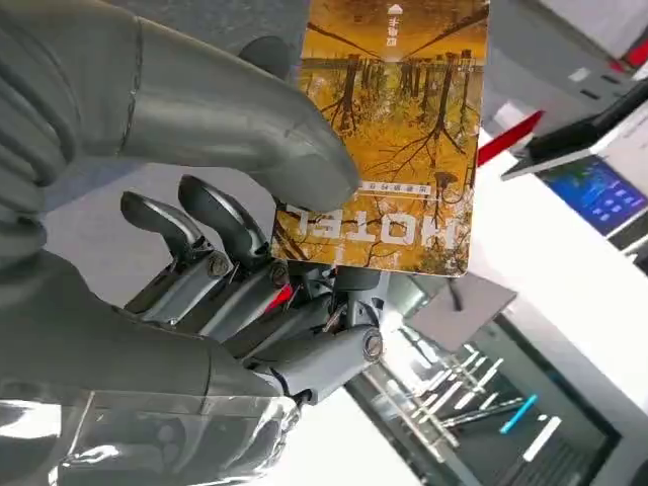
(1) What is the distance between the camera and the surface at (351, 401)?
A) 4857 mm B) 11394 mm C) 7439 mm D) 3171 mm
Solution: D
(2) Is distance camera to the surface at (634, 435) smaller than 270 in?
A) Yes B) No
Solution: A
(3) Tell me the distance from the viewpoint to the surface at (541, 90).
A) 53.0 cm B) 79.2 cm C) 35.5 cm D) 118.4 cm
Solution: D
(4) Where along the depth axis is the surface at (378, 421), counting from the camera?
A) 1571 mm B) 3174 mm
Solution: B
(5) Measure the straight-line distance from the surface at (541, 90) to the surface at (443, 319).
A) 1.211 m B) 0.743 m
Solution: B
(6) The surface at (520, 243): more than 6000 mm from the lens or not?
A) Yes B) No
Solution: B
